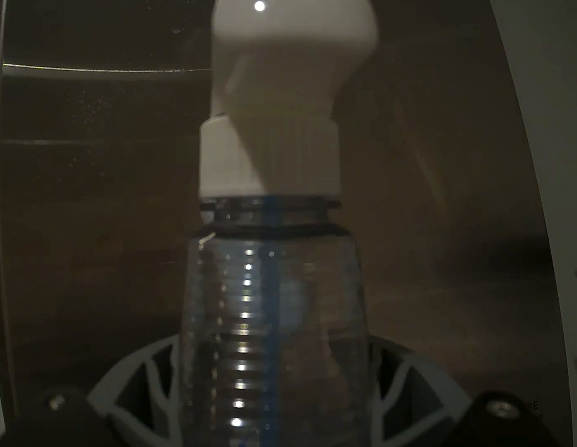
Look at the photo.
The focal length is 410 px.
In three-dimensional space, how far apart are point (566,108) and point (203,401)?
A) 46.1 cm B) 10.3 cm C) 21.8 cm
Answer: A)
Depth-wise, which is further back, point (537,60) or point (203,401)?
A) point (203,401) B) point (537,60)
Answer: B)
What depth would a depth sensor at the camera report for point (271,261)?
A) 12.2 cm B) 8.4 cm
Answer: B)
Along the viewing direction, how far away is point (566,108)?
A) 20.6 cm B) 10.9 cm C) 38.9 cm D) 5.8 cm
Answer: C)
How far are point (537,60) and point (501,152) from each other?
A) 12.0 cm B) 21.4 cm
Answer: B)
